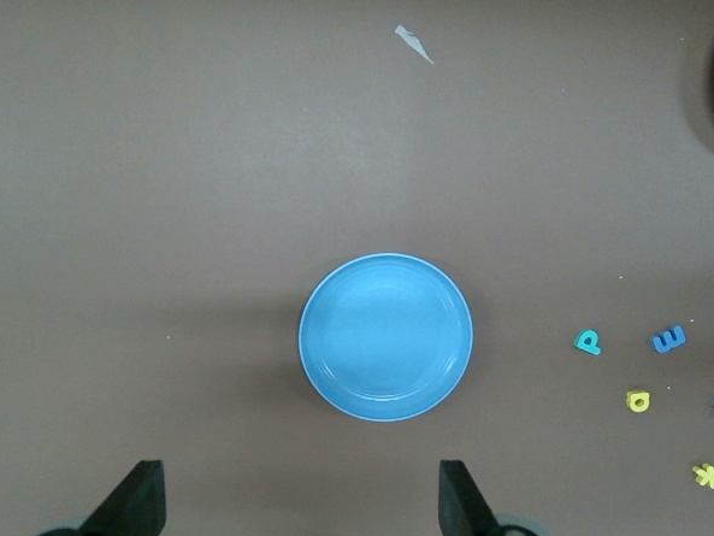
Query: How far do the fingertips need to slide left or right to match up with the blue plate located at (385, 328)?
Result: 7.2 cm to the right
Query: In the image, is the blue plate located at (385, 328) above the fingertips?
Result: yes
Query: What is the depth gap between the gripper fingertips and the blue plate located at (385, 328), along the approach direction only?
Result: 37.9 cm
